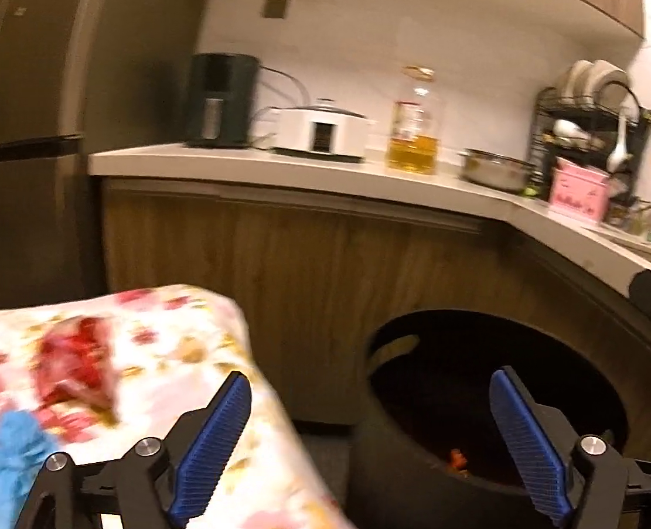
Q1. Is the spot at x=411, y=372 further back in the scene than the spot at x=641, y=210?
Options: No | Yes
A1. No

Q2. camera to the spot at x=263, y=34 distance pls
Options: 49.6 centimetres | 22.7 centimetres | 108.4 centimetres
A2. 108.4 centimetres

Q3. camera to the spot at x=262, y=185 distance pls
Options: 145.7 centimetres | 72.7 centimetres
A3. 72.7 centimetres

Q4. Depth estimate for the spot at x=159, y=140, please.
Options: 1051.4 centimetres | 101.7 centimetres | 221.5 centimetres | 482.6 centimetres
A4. 101.7 centimetres

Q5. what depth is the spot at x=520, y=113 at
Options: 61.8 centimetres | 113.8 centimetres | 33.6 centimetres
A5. 113.8 centimetres

